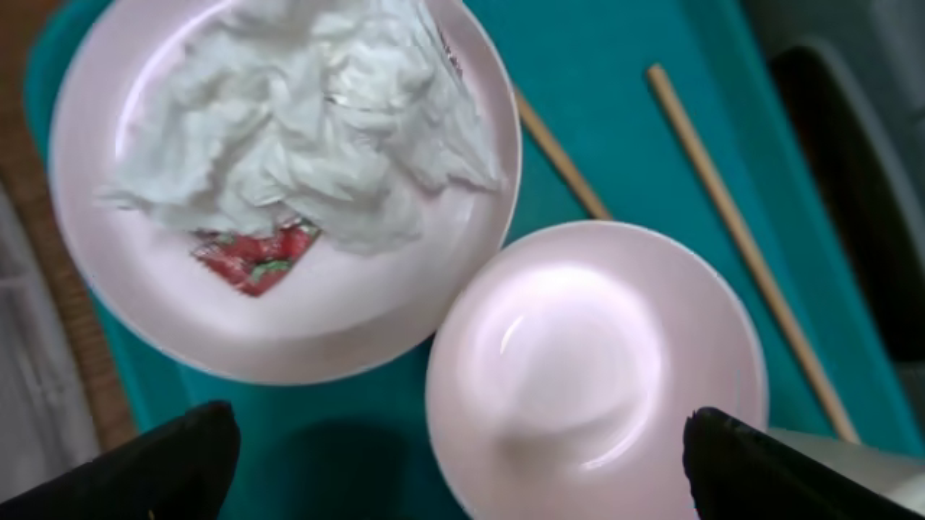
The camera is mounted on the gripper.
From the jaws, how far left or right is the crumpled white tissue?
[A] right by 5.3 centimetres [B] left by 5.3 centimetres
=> B
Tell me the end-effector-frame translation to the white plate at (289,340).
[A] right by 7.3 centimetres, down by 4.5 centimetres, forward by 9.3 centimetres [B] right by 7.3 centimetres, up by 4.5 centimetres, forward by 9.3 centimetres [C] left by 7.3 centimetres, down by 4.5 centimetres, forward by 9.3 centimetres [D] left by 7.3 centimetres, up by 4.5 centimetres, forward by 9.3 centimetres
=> C
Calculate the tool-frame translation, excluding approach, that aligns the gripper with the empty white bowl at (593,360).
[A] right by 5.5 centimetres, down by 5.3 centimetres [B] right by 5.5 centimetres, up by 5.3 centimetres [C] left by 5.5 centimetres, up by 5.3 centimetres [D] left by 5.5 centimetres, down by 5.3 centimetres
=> A
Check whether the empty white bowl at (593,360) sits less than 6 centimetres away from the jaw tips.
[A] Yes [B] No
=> B
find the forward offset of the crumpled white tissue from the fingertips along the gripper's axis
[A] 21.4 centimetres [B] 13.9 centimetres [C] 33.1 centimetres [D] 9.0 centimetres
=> D
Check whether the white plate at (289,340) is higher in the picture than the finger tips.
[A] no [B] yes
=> B
